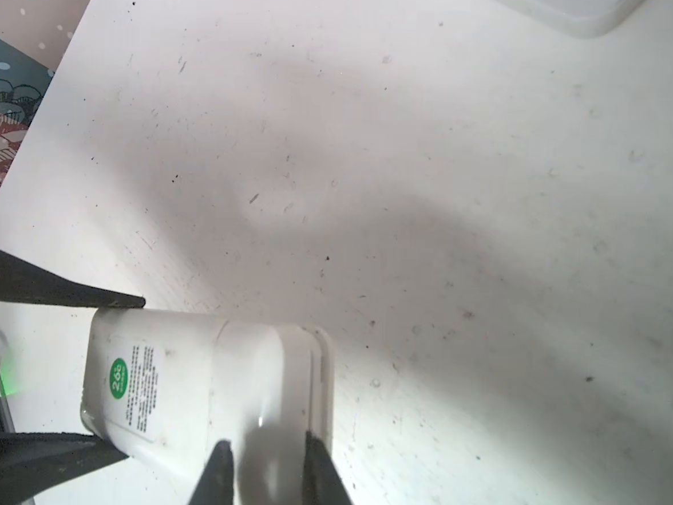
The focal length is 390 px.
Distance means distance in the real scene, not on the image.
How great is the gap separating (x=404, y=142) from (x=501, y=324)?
0.09 m

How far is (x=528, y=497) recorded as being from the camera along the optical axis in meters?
0.15

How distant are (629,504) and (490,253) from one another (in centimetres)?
8.4

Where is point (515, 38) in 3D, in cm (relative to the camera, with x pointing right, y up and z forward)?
(7.9, 9.2, 18.9)

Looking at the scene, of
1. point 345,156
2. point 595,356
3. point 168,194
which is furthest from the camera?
point 168,194

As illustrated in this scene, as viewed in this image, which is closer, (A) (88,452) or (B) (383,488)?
(A) (88,452)

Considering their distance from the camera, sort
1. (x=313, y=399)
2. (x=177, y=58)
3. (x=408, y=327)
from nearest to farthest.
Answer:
1. (x=313, y=399)
2. (x=408, y=327)
3. (x=177, y=58)

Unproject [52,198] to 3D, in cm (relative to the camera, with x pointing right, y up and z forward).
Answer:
(-31.0, 5.5, 37.2)

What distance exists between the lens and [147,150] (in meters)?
0.31

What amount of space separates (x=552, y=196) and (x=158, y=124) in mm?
286

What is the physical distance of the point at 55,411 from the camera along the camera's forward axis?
0.941ft

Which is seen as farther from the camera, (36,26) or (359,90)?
(36,26)

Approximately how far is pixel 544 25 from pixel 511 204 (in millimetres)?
78

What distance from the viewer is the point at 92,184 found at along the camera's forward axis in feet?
1.11

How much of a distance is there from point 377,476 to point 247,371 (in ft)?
0.32

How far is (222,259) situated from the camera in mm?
239

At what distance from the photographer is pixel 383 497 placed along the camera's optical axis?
0.17m

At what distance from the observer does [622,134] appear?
0.16 m

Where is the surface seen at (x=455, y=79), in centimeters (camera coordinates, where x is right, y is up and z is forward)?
(5.5, 7.9, 19.7)

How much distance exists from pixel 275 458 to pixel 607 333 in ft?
0.40

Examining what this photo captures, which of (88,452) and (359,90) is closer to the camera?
(88,452)

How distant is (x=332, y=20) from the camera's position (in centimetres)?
24.2

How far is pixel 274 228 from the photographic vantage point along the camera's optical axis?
0.23 metres
